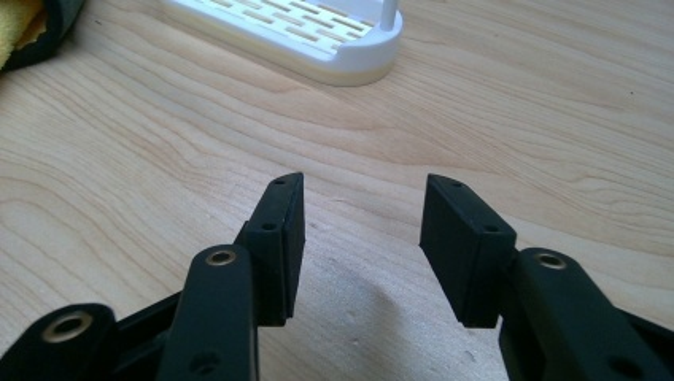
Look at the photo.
Operator: Find a rack and give the pixel. Answer in JSON.
Robot: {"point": [318, 37]}
